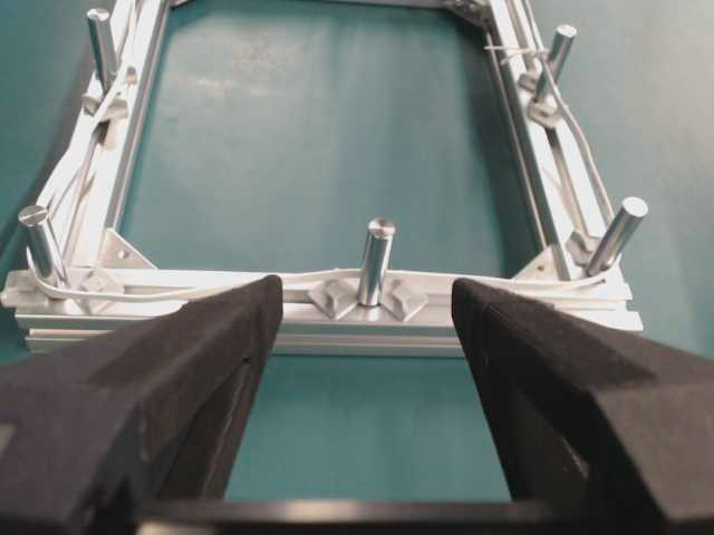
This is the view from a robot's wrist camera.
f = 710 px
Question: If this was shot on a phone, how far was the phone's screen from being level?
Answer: Roughly 39°

